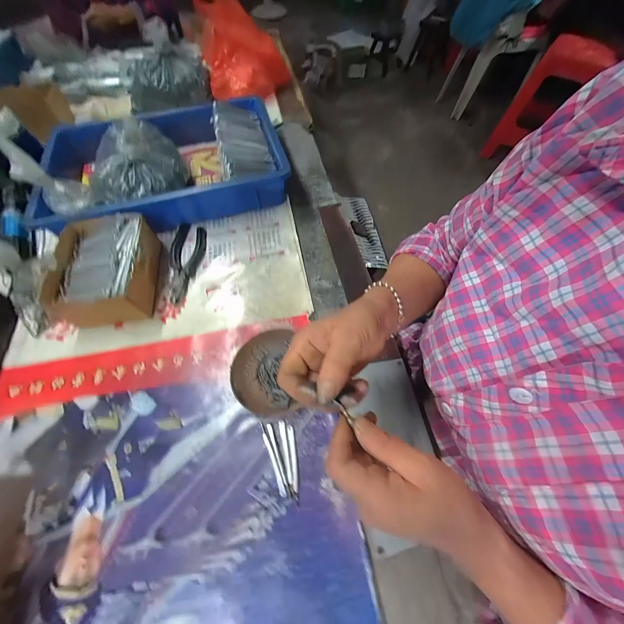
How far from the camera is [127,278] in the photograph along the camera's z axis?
1.265 ft

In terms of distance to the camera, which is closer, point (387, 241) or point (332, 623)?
point (332, 623)

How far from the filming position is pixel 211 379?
0.381 metres

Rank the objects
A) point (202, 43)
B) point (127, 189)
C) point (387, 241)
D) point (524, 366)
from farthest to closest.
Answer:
point (387, 241)
point (202, 43)
point (127, 189)
point (524, 366)

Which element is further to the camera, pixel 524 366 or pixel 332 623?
pixel 332 623

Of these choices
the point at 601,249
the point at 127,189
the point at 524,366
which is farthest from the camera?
the point at 127,189

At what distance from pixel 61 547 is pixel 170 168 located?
0.568 m

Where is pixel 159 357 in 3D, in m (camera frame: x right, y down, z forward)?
(-0.223, 0.066, 0.398)

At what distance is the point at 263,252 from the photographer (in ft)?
1.586

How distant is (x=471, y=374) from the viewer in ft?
0.849

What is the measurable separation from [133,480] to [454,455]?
0.393 m

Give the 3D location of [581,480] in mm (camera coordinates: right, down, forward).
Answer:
(174, 108, 176)

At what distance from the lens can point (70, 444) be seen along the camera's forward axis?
1.132 ft

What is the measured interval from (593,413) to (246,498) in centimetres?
33.0

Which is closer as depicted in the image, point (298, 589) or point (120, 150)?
point (298, 589)

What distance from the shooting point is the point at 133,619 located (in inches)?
10.70

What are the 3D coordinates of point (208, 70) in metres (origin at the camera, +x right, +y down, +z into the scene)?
(-0.248, -0.579, 0.656)

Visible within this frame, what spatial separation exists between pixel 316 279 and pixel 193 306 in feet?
0.667

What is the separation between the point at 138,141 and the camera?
1.568ft

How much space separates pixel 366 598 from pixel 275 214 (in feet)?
1.799

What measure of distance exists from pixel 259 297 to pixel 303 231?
0.153m

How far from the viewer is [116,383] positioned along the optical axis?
1.249 ft

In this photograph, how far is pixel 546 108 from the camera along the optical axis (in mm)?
1340
